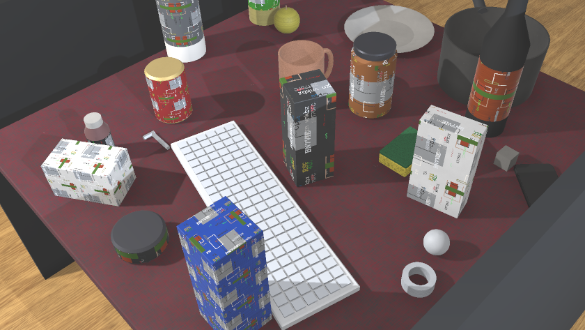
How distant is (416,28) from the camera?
1.326 m

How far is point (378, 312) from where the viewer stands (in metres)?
0.813

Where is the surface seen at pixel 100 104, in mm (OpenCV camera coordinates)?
(-392, -124, 1169)

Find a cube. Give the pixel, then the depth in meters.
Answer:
(506, 158), 0.988 meters

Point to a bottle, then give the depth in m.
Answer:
(97,130), 1.005 m

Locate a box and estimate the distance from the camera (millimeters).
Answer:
(308,126), 901 millimeters

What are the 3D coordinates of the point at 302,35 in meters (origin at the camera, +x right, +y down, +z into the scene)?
(0.024, -0.301, 1.330)

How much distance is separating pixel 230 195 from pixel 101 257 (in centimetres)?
22.7

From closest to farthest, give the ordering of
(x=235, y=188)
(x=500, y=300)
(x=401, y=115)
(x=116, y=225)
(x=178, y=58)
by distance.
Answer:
(x=500, y=300) → (x=116, y=225) → (x=235, y=188) → (x=401, y=115) → (x=178, y=58)

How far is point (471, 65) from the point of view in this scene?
3.513ft

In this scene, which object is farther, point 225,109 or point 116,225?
point 225,109

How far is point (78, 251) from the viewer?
2.973ft

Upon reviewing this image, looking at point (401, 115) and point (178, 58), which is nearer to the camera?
point (401, 115)

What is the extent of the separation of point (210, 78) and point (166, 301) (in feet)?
1.783

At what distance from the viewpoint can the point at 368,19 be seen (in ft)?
4.452

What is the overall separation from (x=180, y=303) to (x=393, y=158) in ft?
1.422

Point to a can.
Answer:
[140, 236]

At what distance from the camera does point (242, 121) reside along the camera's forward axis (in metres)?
1.120

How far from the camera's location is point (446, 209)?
0.932 metres

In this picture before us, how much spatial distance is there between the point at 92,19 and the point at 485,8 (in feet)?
2.822

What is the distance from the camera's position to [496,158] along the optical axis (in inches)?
39.61
